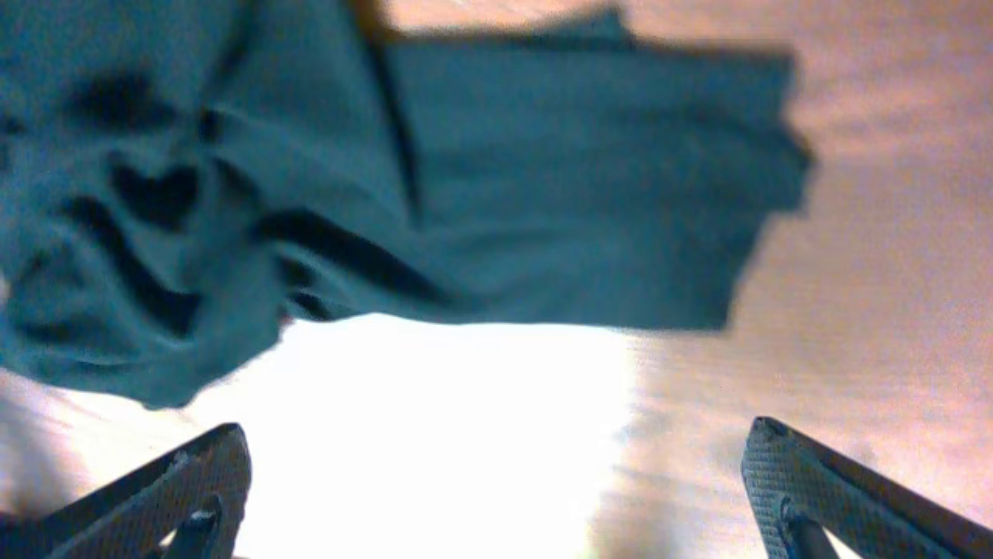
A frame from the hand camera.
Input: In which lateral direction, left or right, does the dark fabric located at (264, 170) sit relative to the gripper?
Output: Left.
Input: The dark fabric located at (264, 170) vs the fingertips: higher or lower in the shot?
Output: Higher.
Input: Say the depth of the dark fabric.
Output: About 0.302 metres.
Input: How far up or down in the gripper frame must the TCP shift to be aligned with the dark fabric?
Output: Up by 0.004 metres.
